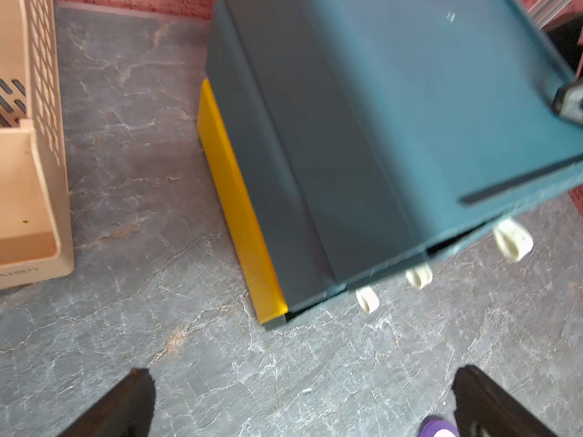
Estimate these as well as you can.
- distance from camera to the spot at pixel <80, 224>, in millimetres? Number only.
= 271
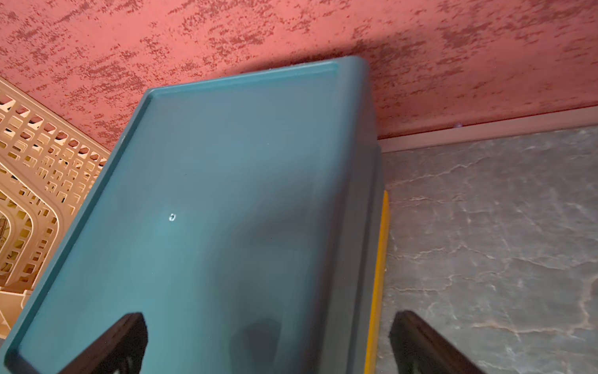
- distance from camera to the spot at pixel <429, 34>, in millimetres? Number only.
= 275
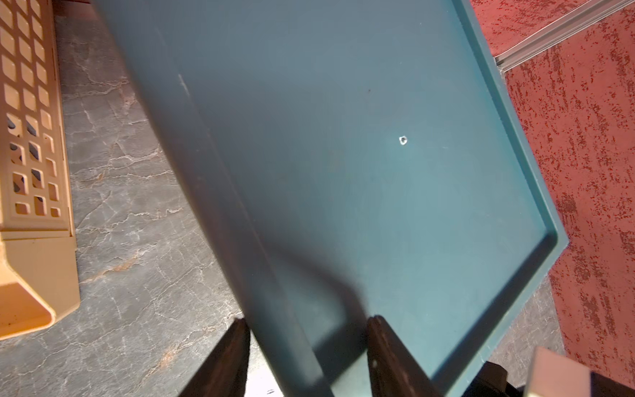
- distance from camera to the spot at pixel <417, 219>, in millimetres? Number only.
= 117
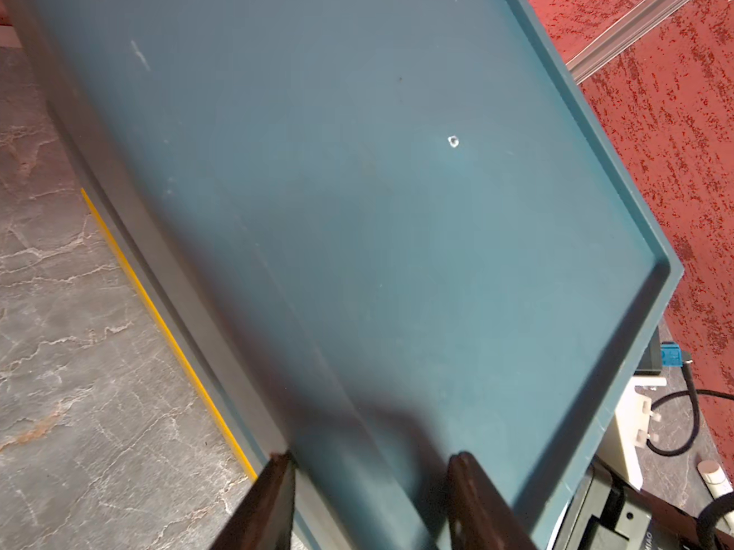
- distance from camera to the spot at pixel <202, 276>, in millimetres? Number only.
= 83
